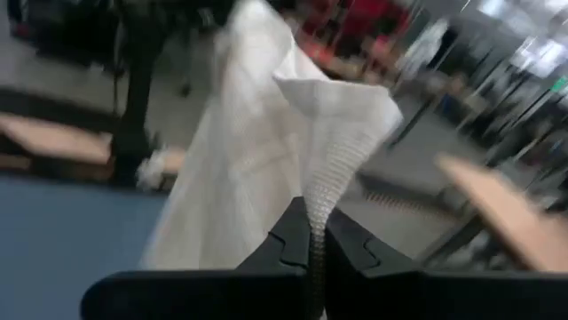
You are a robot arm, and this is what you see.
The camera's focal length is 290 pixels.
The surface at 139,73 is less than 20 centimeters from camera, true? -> No
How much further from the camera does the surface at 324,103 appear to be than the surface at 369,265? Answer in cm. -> 5.4
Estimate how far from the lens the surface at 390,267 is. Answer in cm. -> 5.9
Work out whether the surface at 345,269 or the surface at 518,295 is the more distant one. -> surface at 345,269
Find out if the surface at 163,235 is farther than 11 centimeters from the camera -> Yes
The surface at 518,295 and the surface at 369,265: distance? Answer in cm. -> 2.8
